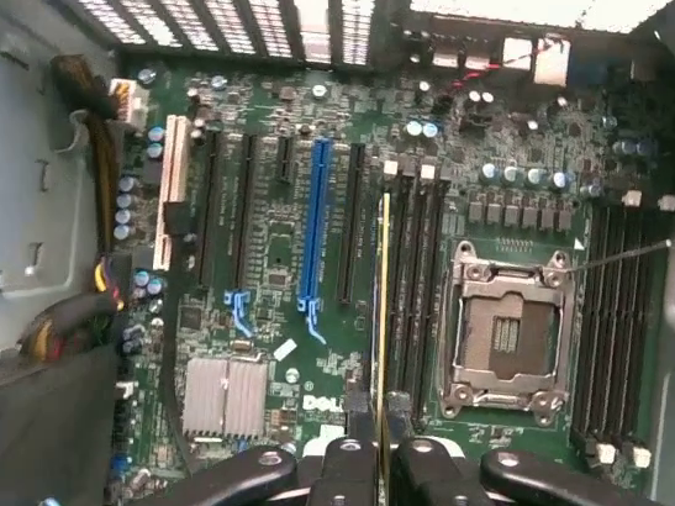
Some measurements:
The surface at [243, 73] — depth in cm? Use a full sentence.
The depth of the surface at [243, 73] is 28 cm.
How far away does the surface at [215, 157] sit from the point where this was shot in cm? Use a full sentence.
Measured from the camera, the surface at [215, 157] is 27 cm away.
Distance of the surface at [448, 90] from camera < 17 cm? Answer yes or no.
No.
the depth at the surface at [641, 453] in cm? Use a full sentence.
The surface at [641, 453] has a depth from the camera of 26 cm.
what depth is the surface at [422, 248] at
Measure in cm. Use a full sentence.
In this image, the depth of the surface at [422, 248] is roughly 28 cm.
